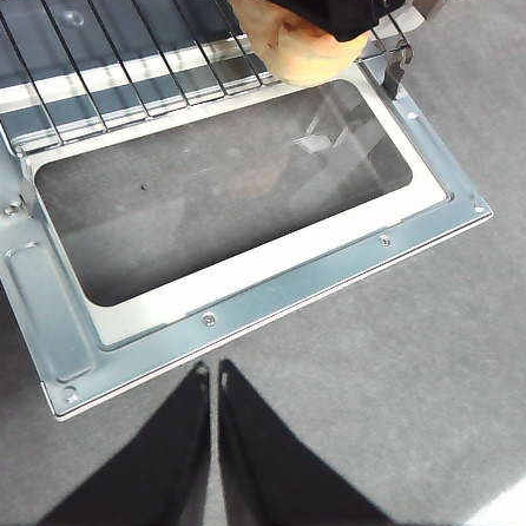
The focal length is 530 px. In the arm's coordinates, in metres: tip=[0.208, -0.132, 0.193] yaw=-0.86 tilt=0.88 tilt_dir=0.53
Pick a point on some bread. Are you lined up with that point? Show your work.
Bread: at (296, 50)
Where the gripper would land if lowered straight down: (148, 454)
Error right in the picture ≈ 0.054 m
Error up in the picture ≈ 0.178 m
Picture right, in the arm's axes = (cos(yaw), sin(yaw)) = (cos(-0.86), sin(-0.86)) = (0.652, -0.758)
Picture up, in the arm's axes = (-sin(yaw), cos(yaw)) = (0.758, 0.652)
Move = error right × picture right + error up × picture up = 0.054 × (0.652, -0.758) + 0.178 × (0.758, 0.652) = (0.170, 0.075) m
Goal = tip + move = (0.208, -0.132) + (0.170, 0.075) = (0.378, -0.057) m
Length of the move = √(0.170² + 0.075²) = 0.186 m
Lined up (within 0.02 m)? 0.186 ≥ 0.02, so no
